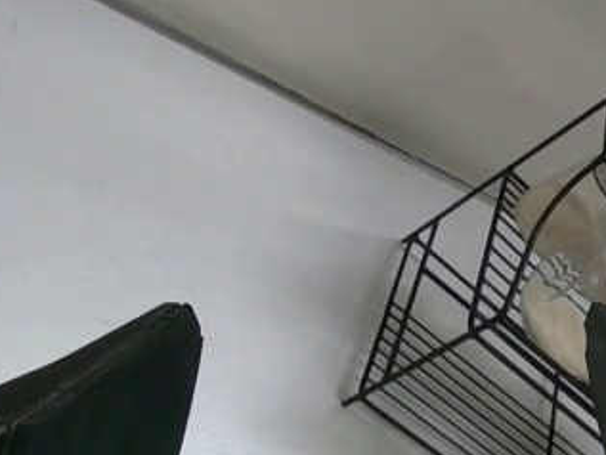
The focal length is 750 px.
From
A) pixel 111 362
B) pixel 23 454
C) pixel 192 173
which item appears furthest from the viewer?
pixel 192 173

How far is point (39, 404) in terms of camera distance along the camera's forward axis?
0.320ft

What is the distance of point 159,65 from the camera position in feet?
2.087

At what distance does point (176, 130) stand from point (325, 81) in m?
0.184

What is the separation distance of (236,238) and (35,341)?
0.174m

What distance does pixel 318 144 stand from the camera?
703 millimetres

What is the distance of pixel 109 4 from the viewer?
25.11 inches

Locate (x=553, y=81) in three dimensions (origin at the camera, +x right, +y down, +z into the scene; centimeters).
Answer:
(25.1, -14.8, 72.6)

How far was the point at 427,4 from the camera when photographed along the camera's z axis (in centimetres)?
65.9

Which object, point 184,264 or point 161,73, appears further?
point 161,73

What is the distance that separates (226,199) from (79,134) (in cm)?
11.7

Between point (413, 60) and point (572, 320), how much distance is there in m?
0.327

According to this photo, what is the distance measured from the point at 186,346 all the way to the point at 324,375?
44.3 centimetres

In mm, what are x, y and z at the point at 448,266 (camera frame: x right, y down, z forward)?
(143, 39, 726)

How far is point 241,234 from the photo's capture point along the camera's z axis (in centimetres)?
59.9

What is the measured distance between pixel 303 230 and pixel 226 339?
0.134 m

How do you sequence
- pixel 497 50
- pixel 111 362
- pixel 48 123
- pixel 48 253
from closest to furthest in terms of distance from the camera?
1. pixel 111 362
2. pixel 48 253
3. pixel 48 123
4. pixel 497 50

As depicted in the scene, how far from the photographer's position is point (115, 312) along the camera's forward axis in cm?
50.7

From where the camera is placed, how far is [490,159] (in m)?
0.827

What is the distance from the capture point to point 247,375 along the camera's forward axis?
0.540 metres

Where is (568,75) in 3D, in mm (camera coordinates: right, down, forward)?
(265, -153, 720)

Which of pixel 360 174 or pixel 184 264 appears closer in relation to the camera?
pixel 184 264

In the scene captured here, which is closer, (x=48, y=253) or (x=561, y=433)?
(x=48, y=253)
